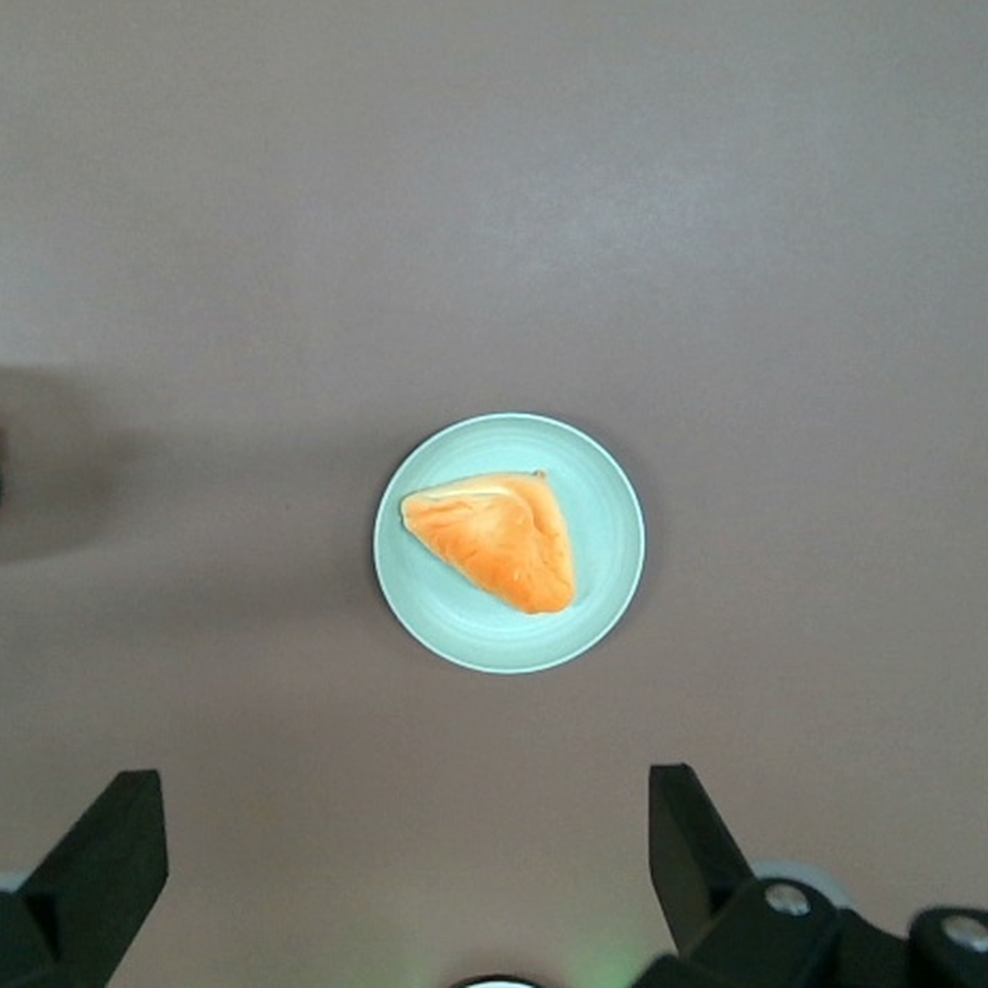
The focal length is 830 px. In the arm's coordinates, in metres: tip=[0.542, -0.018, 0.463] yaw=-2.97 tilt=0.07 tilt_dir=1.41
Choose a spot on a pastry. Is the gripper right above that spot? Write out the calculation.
Pastry: pixel (498, 536)
Where the gripper would land: (469, 429)
Offset right in the picture ≈ 0.020 m
Offset up in the picture ≈ -0.071 m
Picture right, in the arm's axes = (cos(yaw), sin(yaw)) = (cos(-2.97), sin(-2.97)) = (-0.985, -0.171)
Picture up, in the arm's axes = (-sin(yaw), cos(yaw)) = (0.171, -0.985)
Move = offset right × picture right + offset up × picture up = 0.020 × (-0.985, -0.171) + (-0.071) × (0.171, -0.985) = (-0.032, 0.067) m
Target = tip + move = (0.542, -0.018) + (-0.032, 0.067) = (0.510, 0.049) m
Distance to move = √((-0.032)² + 0.067²) = 0.074 m
Lined up (within 0.02 m)? 0.074 ≥ 0.02, so no
